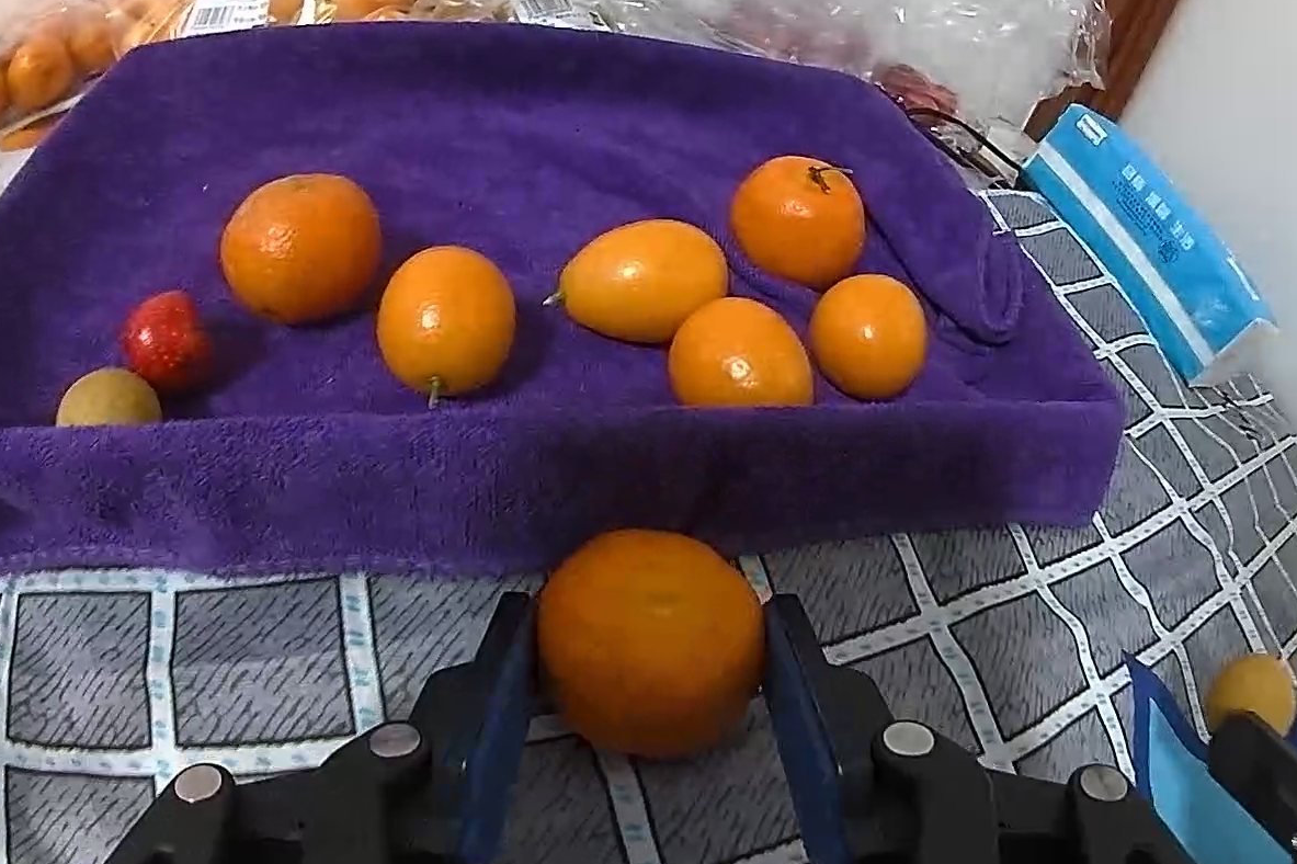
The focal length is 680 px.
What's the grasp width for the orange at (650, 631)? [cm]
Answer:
3.8cm
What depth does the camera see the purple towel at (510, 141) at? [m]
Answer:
0.226m
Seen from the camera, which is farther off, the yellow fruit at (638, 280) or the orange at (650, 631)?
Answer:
the yellow fruit
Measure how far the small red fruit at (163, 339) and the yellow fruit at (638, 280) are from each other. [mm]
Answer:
111mm
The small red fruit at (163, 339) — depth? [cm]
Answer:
11.8cm
